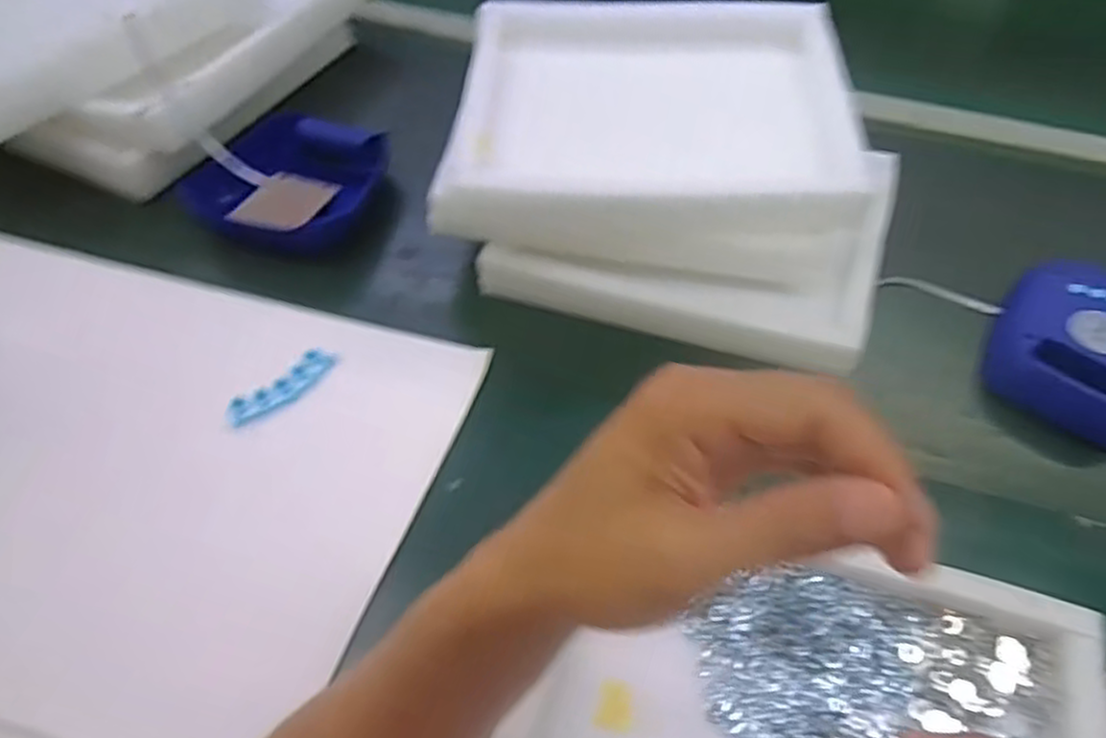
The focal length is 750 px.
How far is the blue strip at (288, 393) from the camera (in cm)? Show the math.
Edge pixels: (228, 424), (337, 355)
Real span ≈ 10.9 cm
Apparent span = sqrt((337 - 228)^2 + (424 - 355)^2) = 129 px
Distance = focal length * real span / apparent span = 750 * 10.9 / 129 = 63.4 cm
